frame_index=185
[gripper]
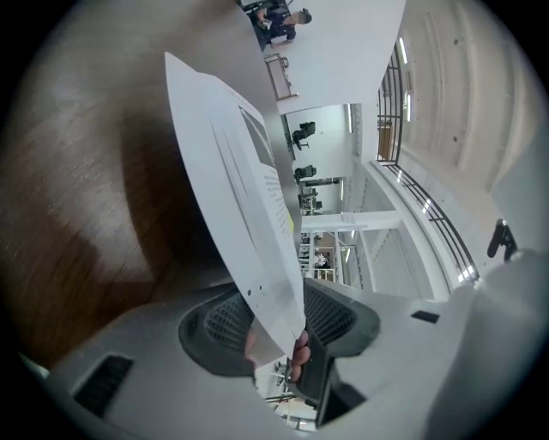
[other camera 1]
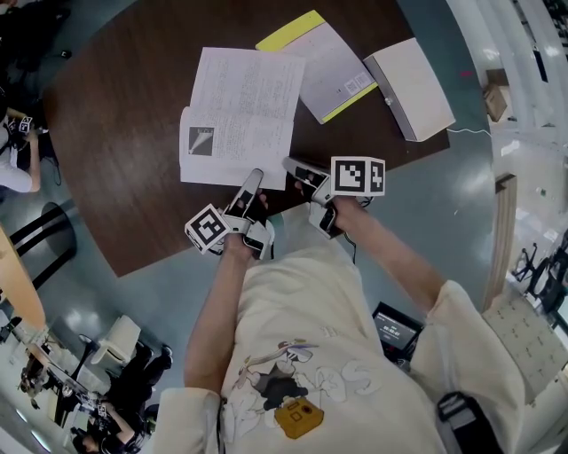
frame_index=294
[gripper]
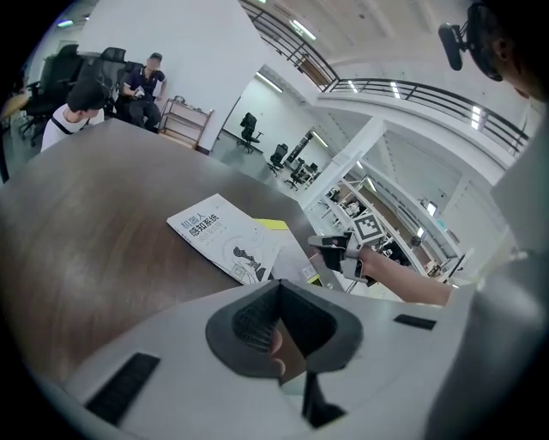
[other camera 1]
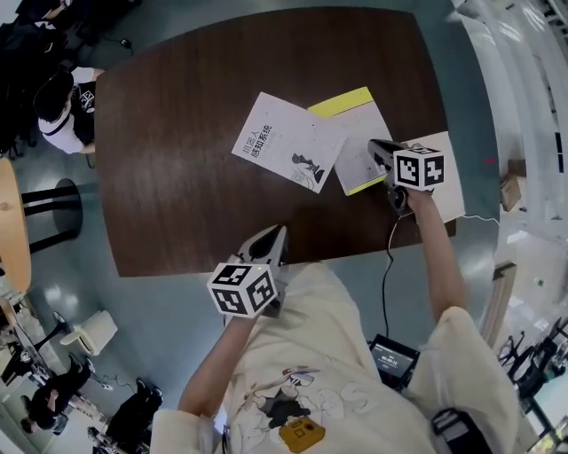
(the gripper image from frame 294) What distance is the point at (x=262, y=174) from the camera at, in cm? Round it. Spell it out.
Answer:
Three hundred fifty-one centimetres.
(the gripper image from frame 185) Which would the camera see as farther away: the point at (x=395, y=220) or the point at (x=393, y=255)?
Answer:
The point at (x=393, y=255).
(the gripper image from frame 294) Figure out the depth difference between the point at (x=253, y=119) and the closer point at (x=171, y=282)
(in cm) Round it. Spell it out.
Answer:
Three hundred fifty-five centimetres.
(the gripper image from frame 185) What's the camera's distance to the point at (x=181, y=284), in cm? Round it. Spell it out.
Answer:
Nine centimetres.
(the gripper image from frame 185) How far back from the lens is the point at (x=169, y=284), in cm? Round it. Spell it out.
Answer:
Eight centimetres.
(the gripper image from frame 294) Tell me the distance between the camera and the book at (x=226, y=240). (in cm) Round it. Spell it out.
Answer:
Thirty centimetres.
